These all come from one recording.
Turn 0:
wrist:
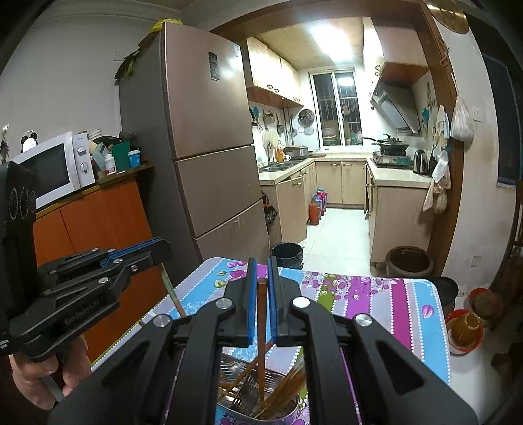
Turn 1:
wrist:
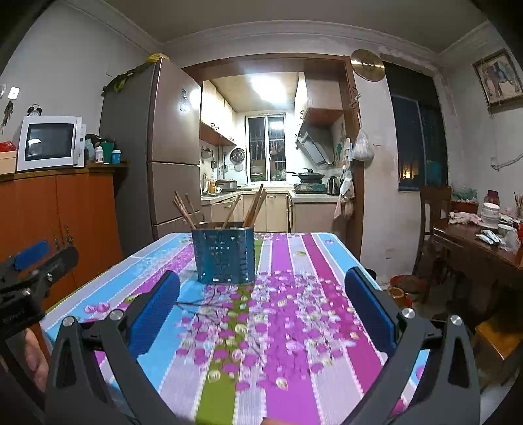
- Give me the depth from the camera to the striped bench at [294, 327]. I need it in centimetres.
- 30.6 cm.
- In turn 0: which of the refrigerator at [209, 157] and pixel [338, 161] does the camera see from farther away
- Probably pixel [338, 161].
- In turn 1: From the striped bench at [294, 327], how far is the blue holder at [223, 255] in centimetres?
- It comes to 22.4 cm.
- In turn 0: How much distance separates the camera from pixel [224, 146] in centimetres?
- Somewhere near 95.1 cm.
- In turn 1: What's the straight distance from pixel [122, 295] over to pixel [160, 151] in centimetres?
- The distance is about 88.0 cm.
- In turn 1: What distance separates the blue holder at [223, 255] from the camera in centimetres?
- Approximately 44.3 cm.
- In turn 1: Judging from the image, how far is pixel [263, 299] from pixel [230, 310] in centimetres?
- The distance is about 7.7 cm.
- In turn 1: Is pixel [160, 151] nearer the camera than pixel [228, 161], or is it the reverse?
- Pixel [160, 151], by the look of it.
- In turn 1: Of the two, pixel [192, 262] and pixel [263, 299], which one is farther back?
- Pixel [192, 262] is the more distant one.
